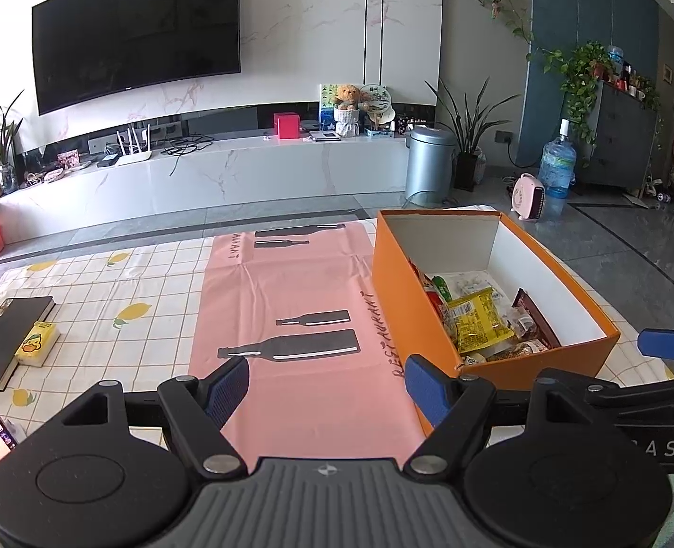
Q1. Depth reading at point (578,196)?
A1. 2.23 m

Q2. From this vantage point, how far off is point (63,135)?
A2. 1.49 m

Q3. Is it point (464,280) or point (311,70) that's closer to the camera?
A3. point (464,280)

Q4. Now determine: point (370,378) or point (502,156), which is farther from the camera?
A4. point (502,156)

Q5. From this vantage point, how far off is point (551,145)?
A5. 2.03 m

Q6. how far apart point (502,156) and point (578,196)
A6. 0.72 m

